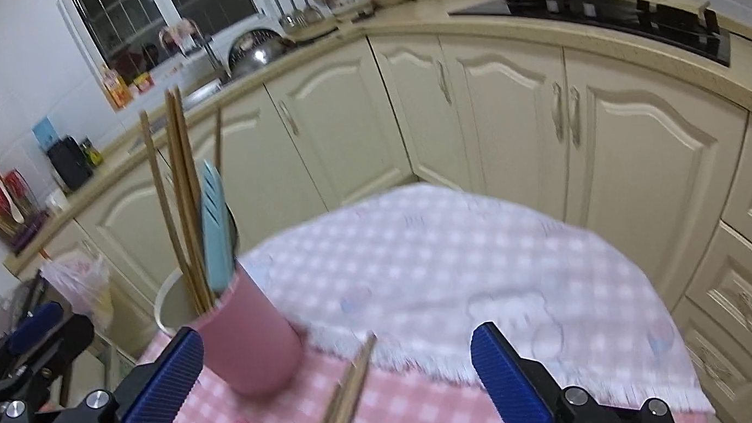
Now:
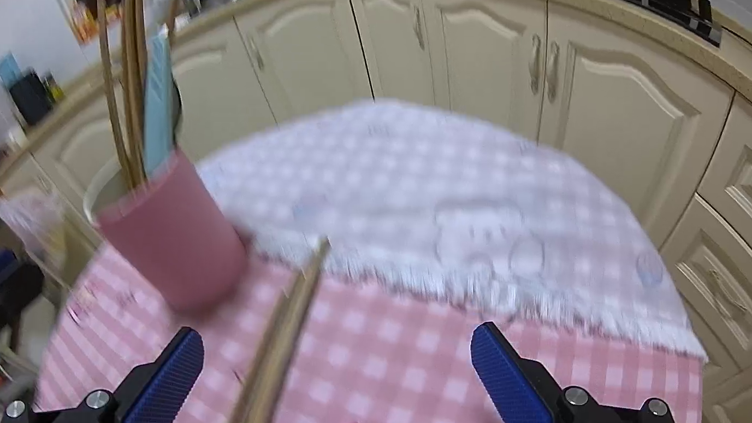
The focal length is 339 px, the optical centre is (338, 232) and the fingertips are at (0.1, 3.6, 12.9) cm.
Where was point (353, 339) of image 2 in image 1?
[398, 421]
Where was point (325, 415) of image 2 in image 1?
out of view
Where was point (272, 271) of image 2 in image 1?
[326, 363]
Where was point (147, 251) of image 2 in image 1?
[218, 356]
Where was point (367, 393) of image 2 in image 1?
out of view
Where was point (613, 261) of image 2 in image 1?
[627, 335]
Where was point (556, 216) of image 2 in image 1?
[575, 298]
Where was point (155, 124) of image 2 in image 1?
[215, 247]
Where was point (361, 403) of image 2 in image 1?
out of view
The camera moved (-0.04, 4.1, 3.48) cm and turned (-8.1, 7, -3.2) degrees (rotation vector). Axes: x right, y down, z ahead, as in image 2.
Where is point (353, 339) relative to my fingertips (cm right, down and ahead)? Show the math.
Match in image 1: (398, 421)
Lens distortion: too large to triangulate
Estimated depth ≈ 20.0 cm
Right of the camera ≈ 0.9 cm
Down from the camera ≈ 6.5 cm
From the fingertips = (right, down, depth) - fingertips = (0.9, 6.5, 20.0) - (0.1, 3.6, 12.9) = (0.8, 2.9, 7.1) cm
Between the fingers? no
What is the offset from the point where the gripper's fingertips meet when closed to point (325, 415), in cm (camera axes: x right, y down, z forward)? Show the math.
Match in image 1: out of view, so can't triangulate
Estimated depth ≈ 17.3 cm
Right of the camera ≈ -0.7 cm
Down from the camera ≈ 10.5 cm
From the fingertips = (right, down, depth) - fingertips = (-0.7, 10.5, 17.3) - (0.1, 3.6, 12.9) = (-0.8, 6.9, 4.4) cm
Between the fingers? no
